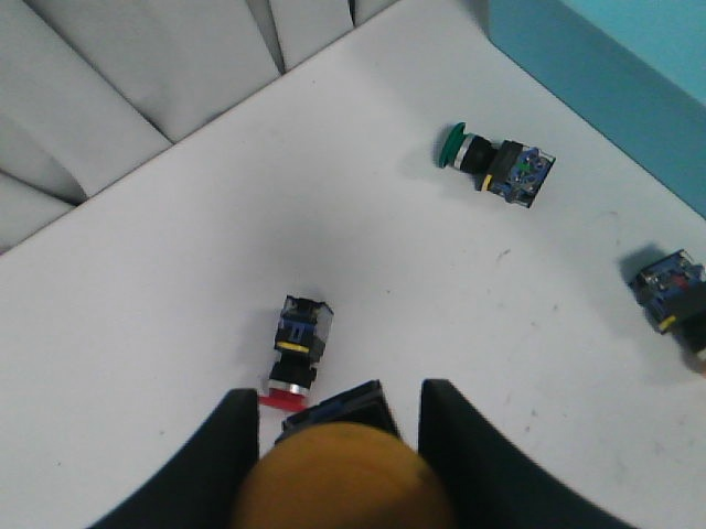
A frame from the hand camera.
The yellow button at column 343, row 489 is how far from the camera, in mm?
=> Close to 80 mm.
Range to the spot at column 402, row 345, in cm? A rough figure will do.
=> Approximately 39 cm.
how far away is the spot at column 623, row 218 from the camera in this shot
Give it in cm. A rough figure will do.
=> Maybe 39 cm.
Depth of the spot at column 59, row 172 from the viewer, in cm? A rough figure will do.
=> 42 cm.
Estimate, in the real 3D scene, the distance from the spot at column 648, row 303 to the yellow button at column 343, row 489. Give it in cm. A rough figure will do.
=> Looks like 34 cm.
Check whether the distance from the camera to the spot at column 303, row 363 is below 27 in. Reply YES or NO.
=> YES
